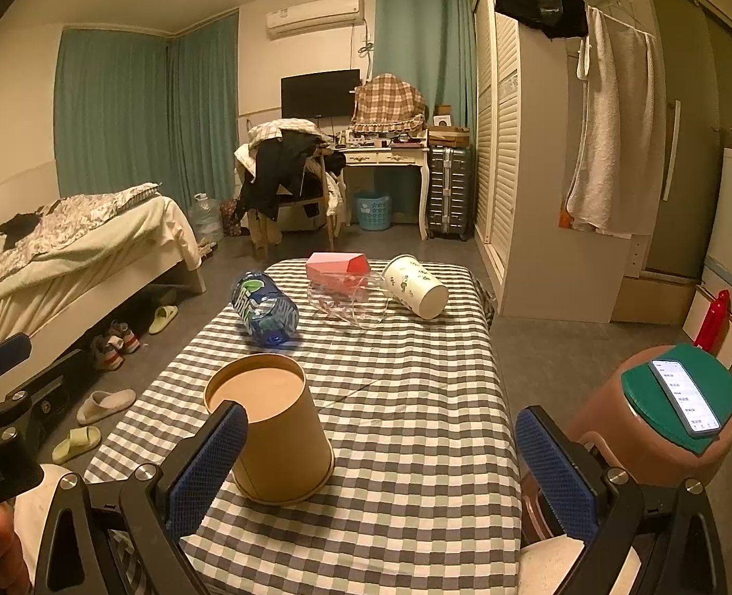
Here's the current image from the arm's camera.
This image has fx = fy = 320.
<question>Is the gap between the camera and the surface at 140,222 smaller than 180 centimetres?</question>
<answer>Yes</answer>
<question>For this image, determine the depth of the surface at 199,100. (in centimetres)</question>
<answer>Approximately 273.2 centimetres</answer>
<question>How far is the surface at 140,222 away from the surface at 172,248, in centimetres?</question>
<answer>Approximately 30.7 centimetres</answer>
